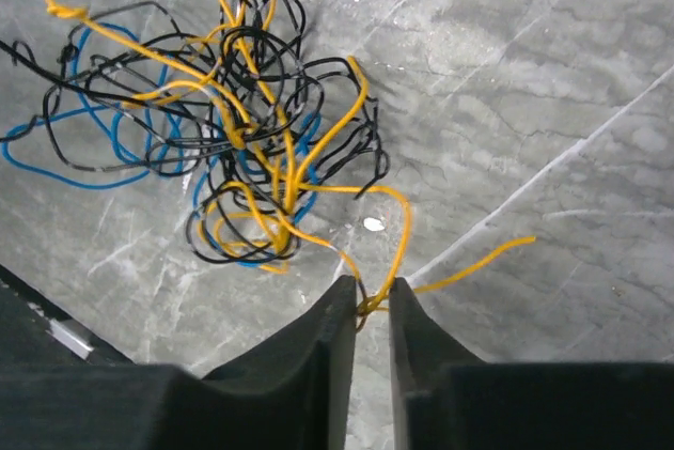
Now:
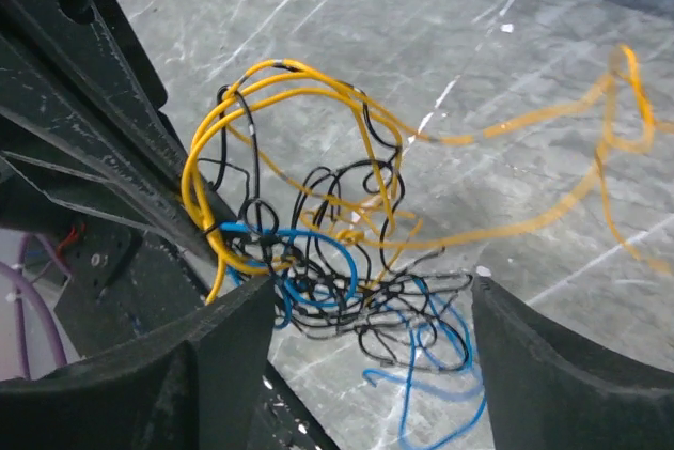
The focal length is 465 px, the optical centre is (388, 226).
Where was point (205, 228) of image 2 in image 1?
moved
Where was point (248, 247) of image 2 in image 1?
moved
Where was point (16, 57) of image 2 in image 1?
out of view
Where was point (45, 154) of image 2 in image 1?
out of view
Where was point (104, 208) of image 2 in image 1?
moved
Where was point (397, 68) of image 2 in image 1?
out of view
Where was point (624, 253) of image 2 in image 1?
[556, 175]
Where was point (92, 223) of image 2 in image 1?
out of view
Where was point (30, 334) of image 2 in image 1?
out of view
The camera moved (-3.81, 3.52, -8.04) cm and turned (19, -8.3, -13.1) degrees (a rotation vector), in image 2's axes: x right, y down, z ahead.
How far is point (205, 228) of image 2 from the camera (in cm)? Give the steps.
Match in image 1: it moved, so can't triangulate
Depth ≈ 14.0 cm
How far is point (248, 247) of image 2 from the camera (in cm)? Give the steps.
Match in image 1: it moved, so can't triangulate
Depth ≈ 14.6 cm
